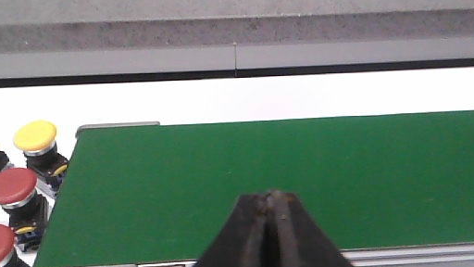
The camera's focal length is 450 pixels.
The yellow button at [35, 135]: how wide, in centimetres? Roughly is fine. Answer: 4 centimetres
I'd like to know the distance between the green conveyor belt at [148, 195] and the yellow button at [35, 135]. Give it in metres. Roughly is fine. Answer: 0.13 metres
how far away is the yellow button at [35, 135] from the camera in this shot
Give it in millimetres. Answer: 425 millimetres
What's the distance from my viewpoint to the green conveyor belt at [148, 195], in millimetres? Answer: 380 millimetres
